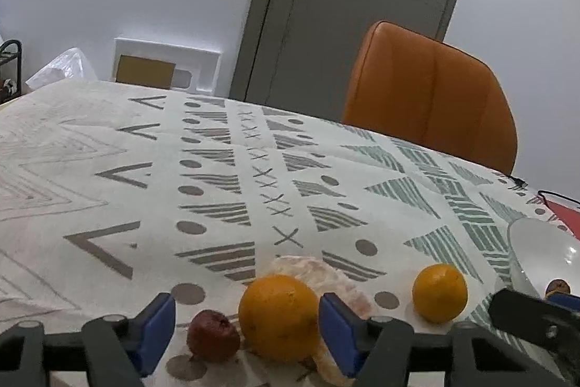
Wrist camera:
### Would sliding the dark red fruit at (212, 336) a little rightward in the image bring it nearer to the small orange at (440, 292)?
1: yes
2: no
1

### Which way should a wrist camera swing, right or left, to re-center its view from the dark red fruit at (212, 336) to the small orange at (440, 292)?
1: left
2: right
2

